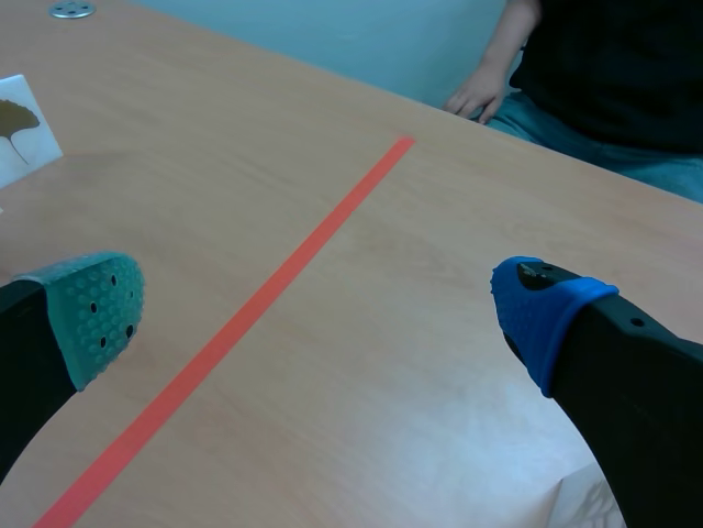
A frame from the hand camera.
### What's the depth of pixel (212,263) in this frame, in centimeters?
About 42 centimeters

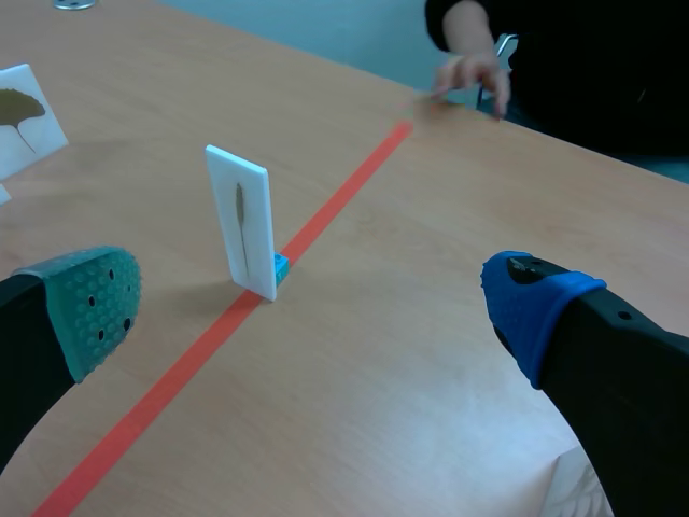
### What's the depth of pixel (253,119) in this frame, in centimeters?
About 57 centimeters

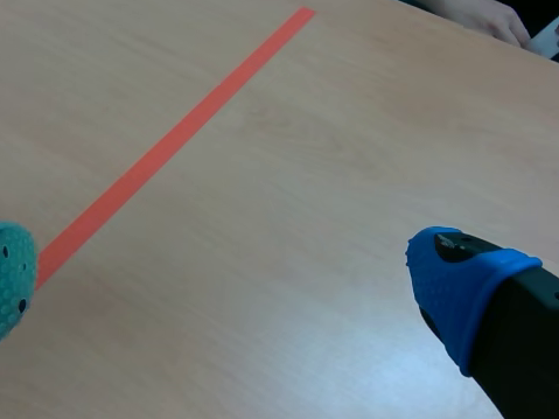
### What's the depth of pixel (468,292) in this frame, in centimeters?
About 9 centimeters

